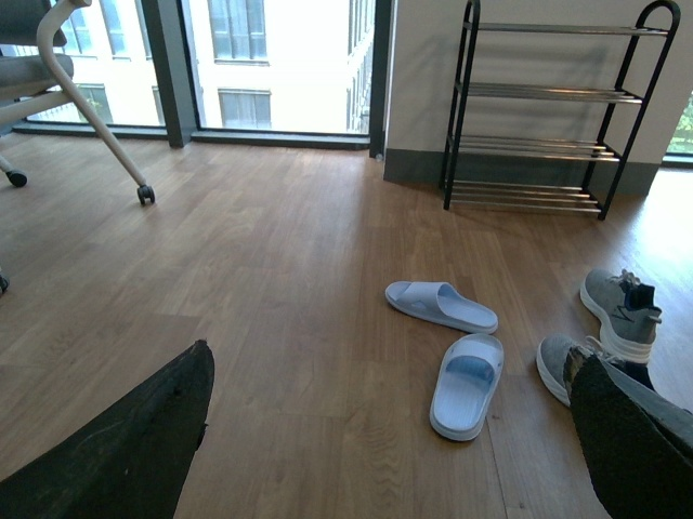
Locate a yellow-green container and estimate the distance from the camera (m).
no yellow-green container in this image

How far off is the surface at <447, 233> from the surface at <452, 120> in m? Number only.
0.39

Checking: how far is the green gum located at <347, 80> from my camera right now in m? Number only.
not visible

